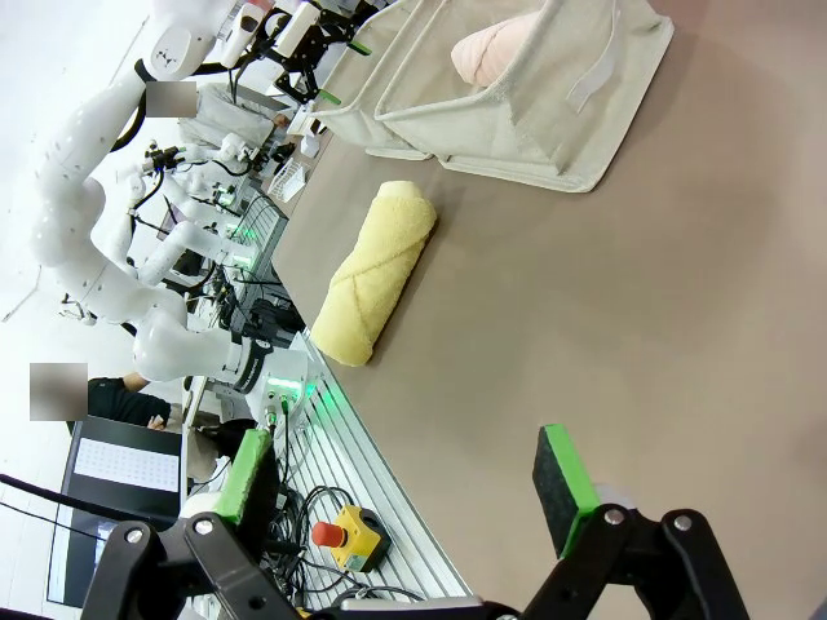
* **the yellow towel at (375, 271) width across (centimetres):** 8
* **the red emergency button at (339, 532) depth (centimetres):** 62
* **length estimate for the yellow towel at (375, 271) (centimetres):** 22
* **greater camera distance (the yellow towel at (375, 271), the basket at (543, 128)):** yellow towel
